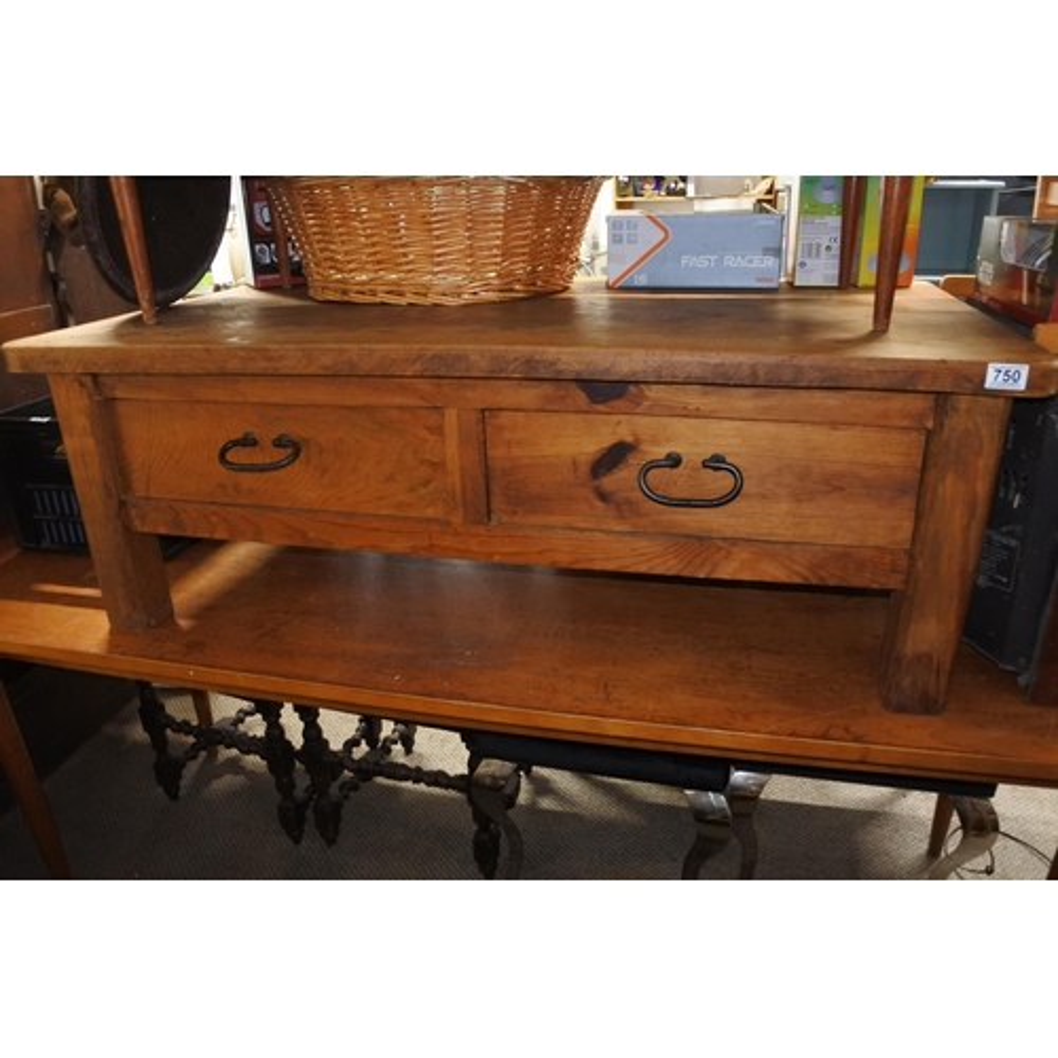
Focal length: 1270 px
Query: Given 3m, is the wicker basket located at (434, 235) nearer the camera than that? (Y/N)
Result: Y
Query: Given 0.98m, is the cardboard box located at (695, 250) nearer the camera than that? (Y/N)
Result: N
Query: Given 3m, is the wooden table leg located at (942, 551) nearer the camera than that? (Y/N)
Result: Y
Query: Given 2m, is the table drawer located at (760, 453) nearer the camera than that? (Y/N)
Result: Y
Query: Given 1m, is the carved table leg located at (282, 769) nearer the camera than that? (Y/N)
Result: N
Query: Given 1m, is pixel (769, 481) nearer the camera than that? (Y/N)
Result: N
